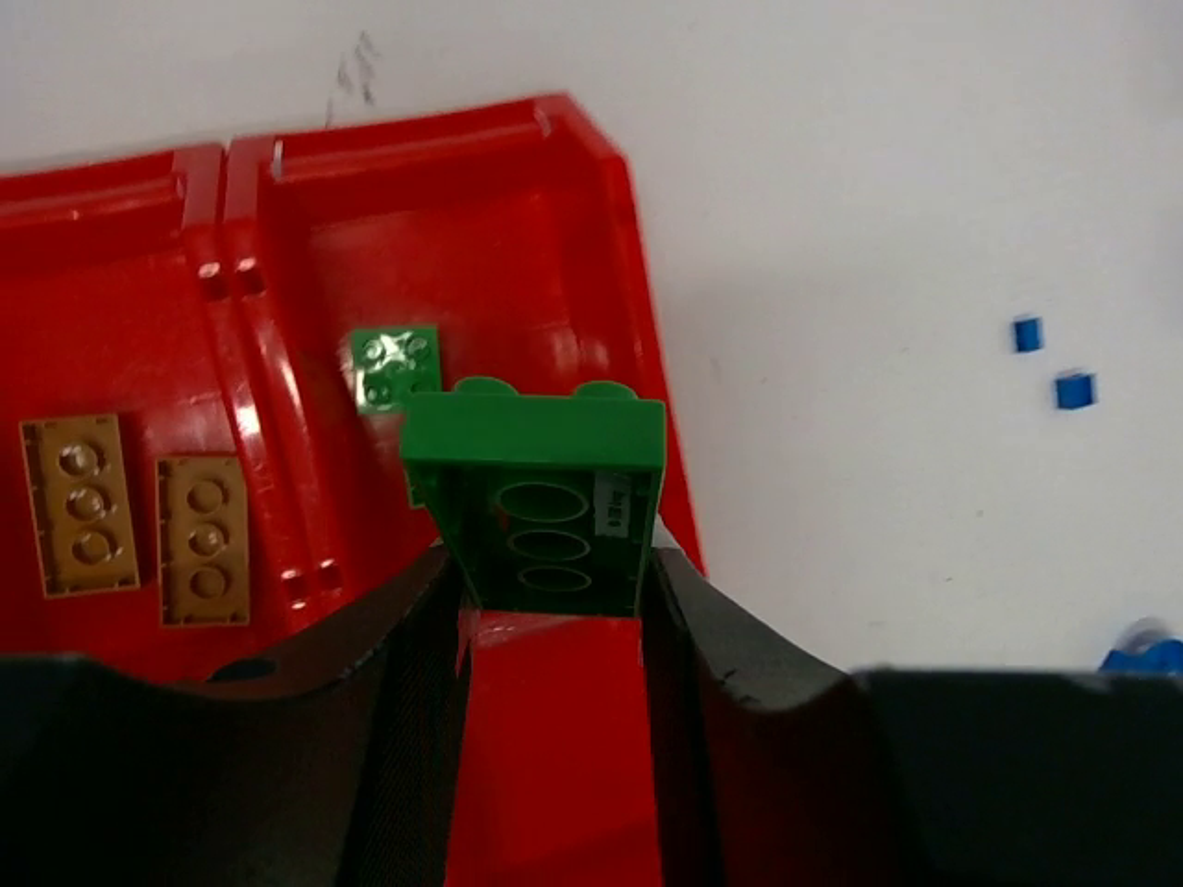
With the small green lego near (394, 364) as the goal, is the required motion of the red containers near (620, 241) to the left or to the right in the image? Left
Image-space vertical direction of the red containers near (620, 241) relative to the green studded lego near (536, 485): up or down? Up
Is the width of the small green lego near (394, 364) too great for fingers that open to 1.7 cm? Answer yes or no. Yes
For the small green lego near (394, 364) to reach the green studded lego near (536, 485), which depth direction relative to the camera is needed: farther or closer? Closer
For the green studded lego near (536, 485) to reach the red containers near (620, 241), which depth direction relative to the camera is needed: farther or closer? Farther
